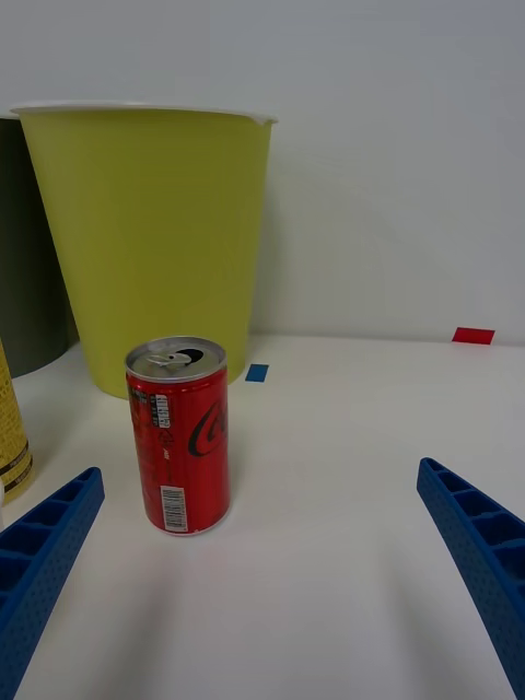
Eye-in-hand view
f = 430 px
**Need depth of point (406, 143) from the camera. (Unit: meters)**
Somewhere near 0.424 m.

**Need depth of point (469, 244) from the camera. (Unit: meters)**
Somewhere near 0.460 m.

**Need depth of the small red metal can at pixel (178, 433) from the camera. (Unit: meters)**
Somewhere near 0.212 m.

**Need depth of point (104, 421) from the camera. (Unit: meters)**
Somewhere near 0.352 m.

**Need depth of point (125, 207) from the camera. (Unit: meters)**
Somewhere near 0.303 m.

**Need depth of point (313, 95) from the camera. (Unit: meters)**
Somewhere near 0.413 m.

